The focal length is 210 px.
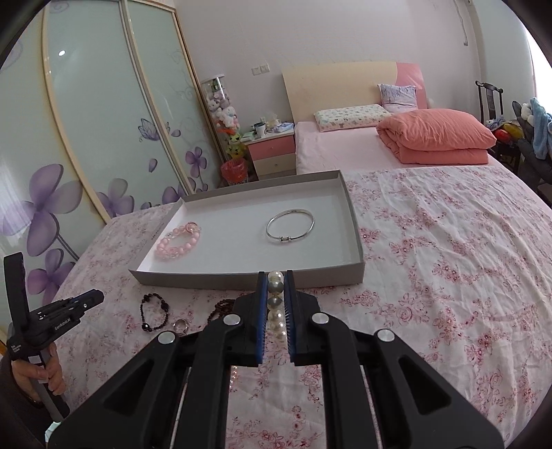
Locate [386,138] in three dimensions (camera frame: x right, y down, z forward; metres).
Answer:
(0.727, -0.564, 1.182)

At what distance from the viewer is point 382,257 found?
22.4 centimetres

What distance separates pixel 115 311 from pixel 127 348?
0.09m

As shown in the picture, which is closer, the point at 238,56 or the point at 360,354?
the point at 360,354

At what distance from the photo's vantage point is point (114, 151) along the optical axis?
3.016 feet

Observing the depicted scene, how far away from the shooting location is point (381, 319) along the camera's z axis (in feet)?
0.55

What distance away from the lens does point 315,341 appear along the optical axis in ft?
0.23

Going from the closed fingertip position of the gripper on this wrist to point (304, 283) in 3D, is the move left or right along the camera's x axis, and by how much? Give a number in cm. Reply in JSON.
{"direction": "right", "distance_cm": 2.8}

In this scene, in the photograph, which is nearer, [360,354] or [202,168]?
[360,354]

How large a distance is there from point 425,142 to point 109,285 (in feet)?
4.25

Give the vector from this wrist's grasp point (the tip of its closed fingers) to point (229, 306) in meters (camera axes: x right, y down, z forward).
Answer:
(-0.051, 0.053, 0.087)

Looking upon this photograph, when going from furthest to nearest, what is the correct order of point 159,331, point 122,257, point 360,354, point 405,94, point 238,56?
point 238,56
point 405,94
point 122,257
point 159,331
point 360,354

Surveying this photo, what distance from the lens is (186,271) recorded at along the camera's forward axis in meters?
0.28

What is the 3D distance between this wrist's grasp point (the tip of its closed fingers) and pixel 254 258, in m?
0.15

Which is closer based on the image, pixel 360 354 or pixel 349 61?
pixel 360 354

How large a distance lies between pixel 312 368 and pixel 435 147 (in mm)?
1146

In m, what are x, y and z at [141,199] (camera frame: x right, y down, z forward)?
(-0.842, -0.157, 1.139)

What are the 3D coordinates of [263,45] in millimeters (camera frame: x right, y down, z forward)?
(-115, -1737, 1532)

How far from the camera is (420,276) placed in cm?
18.6

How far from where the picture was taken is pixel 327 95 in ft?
5.70

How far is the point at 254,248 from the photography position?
290 mm

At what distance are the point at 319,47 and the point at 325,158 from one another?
1355mm

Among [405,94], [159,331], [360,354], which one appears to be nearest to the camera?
[360,354]

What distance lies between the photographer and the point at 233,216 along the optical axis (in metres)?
0.37

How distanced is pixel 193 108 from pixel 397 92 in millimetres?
1975

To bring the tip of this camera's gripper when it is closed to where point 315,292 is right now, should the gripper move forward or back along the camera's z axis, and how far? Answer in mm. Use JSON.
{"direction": "forward", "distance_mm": 84}

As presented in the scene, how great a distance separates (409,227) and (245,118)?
2.17m
